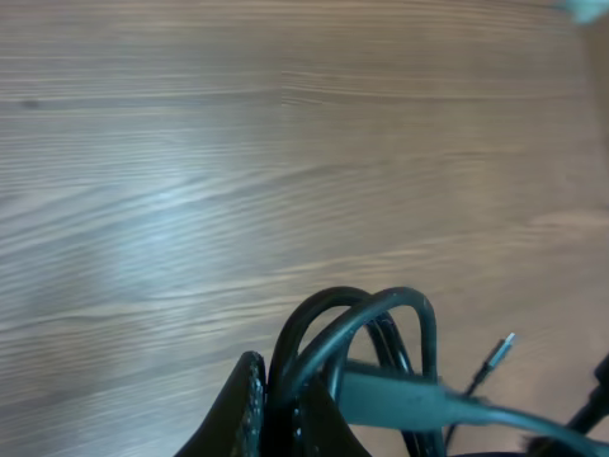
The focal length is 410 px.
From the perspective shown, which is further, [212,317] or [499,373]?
[499,373]

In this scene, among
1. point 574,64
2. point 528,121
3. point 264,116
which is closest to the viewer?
point 264,116

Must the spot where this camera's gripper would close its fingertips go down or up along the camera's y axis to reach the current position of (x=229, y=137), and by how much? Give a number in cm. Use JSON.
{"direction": "up", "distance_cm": 14.0}

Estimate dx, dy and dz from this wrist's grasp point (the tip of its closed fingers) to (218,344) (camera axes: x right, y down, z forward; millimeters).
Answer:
(-88, 93, 350)

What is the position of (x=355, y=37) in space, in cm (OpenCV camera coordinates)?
(7.1, -26.5, 57.7)

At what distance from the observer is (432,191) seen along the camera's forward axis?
0.60 metres

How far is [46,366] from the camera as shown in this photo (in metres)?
0.37

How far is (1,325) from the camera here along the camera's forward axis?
1.182 feet

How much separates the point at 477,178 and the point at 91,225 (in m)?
0.54

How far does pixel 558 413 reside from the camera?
662 mm

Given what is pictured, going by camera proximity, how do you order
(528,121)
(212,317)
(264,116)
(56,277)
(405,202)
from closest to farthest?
(56,277)
(212,317)
(264,116)
(405,202)
(528,121)

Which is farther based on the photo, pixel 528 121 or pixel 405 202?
pixel 528 121

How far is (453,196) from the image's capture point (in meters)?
0.62

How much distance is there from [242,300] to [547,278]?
51.4cm

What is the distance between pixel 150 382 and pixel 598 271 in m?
0.76

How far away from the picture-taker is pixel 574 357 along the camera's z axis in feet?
2.27

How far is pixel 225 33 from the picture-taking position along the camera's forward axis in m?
0.49

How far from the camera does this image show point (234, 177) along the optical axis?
47.5cm

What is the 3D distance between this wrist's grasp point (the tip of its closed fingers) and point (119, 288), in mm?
362

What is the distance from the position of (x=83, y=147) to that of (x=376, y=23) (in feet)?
1.42

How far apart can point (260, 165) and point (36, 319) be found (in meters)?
0.28

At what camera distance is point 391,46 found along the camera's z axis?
1.976ft

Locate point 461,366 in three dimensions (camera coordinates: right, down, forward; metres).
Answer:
(0.218, 0.193, 0.587)

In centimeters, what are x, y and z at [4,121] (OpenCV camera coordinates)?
(-28.9, -10.3, 38.0)

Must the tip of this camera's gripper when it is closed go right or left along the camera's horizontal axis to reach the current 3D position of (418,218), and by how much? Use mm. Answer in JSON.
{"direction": "right", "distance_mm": 163}

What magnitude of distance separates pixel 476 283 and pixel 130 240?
0.48 meters

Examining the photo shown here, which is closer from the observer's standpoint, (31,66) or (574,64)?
(31,66)
